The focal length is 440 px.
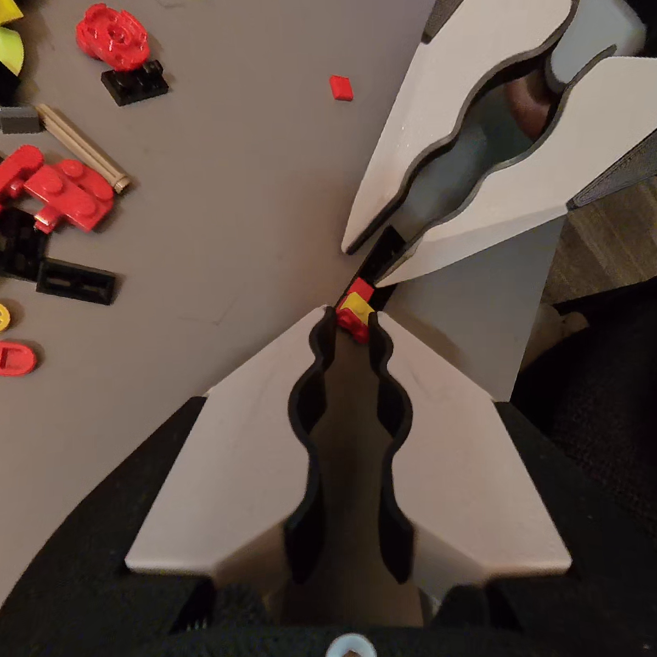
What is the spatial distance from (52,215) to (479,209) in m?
0.116

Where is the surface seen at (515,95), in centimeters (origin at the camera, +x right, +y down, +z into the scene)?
(7.5, -9.1, 17.6)

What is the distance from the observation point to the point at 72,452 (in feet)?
0.366

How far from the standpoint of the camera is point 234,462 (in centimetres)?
8.1

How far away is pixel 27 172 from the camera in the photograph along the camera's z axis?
114 mm

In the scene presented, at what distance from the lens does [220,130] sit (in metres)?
0.151

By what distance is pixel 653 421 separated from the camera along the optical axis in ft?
0.656

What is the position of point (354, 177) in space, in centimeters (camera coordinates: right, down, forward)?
(1.2, -5.9, 17.8)

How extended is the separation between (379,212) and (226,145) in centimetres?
5.4

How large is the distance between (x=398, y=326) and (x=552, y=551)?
71mm

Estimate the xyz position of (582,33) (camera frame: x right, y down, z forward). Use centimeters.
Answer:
(8.0, -9.2, 14.0)

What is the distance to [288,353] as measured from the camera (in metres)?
0.112

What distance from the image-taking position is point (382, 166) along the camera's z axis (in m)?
0.143

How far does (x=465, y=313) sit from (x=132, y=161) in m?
0.141

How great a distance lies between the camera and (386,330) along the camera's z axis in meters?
0.121

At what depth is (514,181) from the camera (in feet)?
0.436
